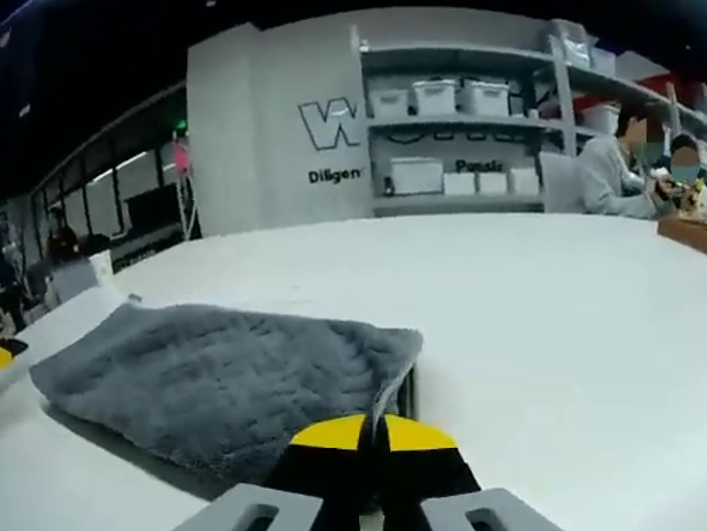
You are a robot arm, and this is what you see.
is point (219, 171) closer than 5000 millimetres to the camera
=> yes
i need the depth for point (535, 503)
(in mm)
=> around 90 millimetres
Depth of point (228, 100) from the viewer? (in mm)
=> around 2238 millimetres
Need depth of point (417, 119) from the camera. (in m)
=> around 1.742 metres
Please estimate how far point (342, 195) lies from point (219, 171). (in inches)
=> around 46.1 inches
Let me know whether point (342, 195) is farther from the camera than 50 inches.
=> yes
